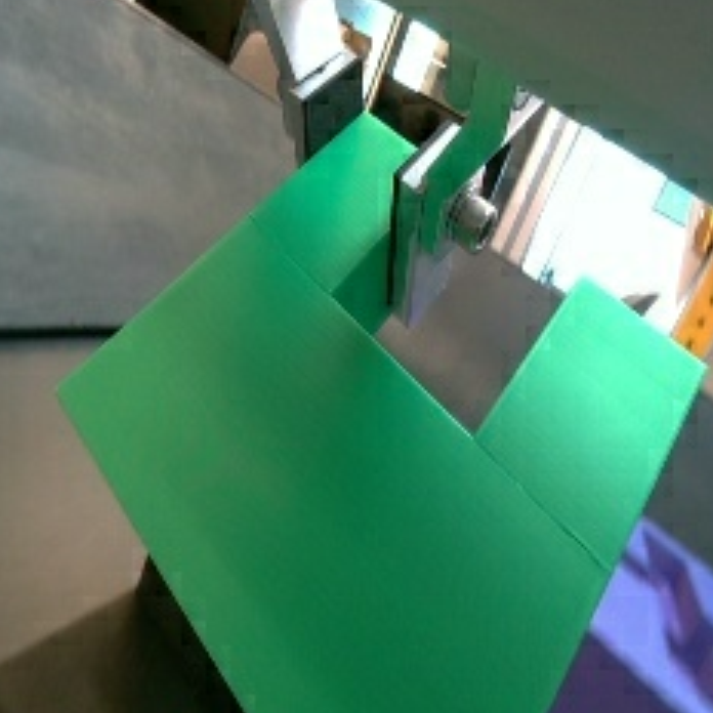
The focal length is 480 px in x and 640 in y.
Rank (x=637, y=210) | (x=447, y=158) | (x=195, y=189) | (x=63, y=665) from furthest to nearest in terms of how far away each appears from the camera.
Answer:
(x=637, y=210)
(x=195, y=189)
(x=63, y=665)
(x=447, y=158)

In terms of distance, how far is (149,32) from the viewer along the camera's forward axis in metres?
0.39

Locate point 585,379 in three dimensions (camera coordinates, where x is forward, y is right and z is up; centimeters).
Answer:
(10.6, 5.0, -0.4)

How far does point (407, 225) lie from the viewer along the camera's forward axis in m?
0.12

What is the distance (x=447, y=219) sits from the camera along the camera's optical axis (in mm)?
121

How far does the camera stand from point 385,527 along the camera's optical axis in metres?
0.09

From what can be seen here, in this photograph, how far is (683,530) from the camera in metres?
0.47

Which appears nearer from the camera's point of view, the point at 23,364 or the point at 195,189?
the point at 23,364

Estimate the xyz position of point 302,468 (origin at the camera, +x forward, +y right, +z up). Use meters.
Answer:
(0.098, -0.011, -0.017)

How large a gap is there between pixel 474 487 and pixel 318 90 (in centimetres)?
8.7

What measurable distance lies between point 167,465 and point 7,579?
111mm

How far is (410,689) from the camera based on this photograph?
3.25 inches

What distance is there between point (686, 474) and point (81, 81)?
583 millimetres

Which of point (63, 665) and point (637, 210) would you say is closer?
point (63, 665)

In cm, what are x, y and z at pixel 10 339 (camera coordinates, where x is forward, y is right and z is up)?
(25.5, -18.9, 0.7)

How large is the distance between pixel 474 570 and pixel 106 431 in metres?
0.08

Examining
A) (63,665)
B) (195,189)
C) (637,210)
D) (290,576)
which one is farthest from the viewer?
(637,210)

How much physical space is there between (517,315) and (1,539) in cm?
50.1

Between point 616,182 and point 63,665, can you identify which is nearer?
point 63,665

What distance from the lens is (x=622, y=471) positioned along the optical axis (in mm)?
98

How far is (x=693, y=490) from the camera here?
0.47 meters

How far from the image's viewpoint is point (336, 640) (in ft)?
0.28
